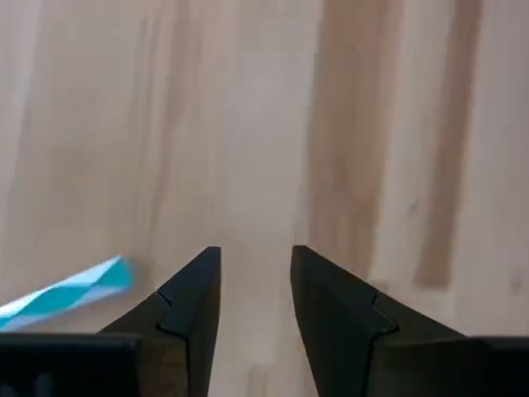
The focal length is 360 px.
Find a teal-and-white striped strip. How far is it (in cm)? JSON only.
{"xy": [50, 300], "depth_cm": 15.5}
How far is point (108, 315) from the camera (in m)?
0.165
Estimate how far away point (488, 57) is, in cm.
18.8
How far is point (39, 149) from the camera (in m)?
0.164
